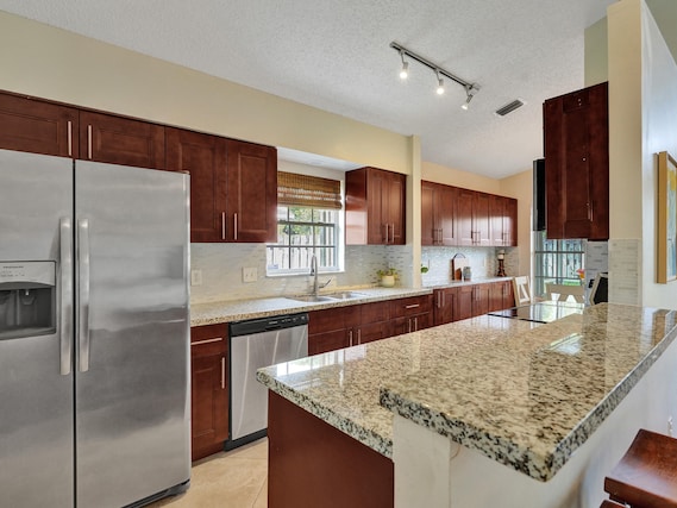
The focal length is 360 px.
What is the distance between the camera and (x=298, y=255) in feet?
12.1

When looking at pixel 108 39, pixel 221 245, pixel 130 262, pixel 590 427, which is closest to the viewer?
pixel 590 427

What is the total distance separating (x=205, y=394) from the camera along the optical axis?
233cm

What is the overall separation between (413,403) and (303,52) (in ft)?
8.65

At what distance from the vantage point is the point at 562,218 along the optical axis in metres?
2.22

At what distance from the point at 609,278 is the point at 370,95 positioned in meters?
2.31

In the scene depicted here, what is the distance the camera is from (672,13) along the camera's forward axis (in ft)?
8.23

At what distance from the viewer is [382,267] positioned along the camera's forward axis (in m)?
4.30

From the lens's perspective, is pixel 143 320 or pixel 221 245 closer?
pixel 143 320

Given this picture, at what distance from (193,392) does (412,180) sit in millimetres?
3042

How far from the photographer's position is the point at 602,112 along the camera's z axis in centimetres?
207

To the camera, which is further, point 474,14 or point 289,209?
point 289,209

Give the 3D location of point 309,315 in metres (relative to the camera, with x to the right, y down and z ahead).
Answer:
(-0.22, 0.49, 2.85)

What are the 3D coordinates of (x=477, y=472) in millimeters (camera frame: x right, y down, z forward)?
(221, 347, 572)

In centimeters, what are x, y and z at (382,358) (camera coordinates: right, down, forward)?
(16, 39, 133)

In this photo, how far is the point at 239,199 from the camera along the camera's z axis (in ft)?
9.11

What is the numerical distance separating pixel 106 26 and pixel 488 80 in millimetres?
2917

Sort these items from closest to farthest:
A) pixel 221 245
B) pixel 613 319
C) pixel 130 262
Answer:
pixel 613 319 < pixel 130 262 < pixel 221 245

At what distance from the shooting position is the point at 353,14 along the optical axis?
229 centimetres

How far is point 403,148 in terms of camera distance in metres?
4.08

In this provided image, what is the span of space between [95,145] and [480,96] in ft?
10.6

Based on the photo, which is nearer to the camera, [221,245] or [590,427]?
[590,427]

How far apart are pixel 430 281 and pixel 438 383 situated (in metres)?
4.61
